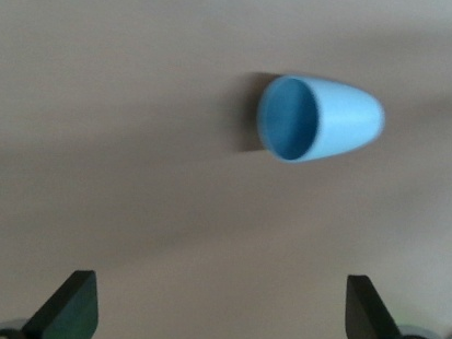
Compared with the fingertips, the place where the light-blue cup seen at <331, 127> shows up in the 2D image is higher.
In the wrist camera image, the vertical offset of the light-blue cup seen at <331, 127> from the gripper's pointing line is 5.4 cm up.
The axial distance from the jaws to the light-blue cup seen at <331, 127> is 19.3 cm.
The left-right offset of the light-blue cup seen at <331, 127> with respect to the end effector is 7.8 cm to the right.
